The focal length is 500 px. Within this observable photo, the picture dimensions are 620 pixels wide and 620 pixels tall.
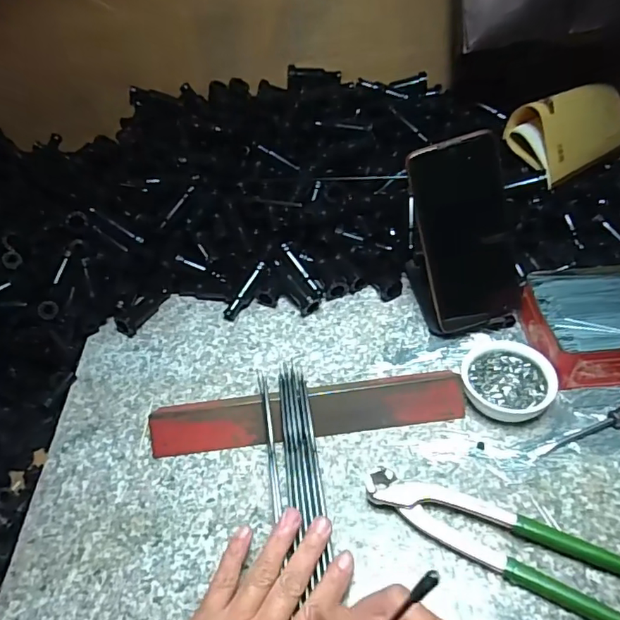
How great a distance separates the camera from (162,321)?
21.11 inches

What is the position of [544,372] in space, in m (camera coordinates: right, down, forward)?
(0.195, 0.052, 0.421)

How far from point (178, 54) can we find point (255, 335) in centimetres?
37.6

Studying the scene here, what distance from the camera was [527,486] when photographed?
0.376 m

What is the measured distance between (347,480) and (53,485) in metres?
0.240

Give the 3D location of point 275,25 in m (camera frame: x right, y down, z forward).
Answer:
(-0.042, -0.344, 0.610)

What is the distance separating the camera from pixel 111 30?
1.984 ft

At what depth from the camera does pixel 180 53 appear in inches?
24.53

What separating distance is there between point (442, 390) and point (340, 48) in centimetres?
44.3

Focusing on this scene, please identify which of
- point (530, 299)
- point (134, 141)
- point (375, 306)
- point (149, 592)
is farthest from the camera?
point (134, 141)

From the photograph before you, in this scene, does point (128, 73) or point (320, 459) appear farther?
point (128, 73)

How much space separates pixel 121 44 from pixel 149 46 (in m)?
0.033

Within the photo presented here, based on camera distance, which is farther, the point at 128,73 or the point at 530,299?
the point at 128,73

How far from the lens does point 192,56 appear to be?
626 millimetres

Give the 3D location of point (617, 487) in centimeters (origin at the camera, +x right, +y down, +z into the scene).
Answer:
(22.7, 13.1, 37.2)

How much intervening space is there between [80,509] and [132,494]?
0.040 m

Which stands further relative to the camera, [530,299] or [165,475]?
[530,299]

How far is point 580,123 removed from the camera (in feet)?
1.843

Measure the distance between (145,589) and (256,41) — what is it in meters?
0.591

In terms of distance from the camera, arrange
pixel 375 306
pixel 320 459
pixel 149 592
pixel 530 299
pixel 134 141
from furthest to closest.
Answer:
pixel 134 141 > pixel 375 306 > pixel 530 299 > pixel 320 459 > pixel 149 592

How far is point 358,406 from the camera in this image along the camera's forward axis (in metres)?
0.421

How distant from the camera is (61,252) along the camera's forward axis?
1.768ft

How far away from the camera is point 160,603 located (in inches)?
13.50
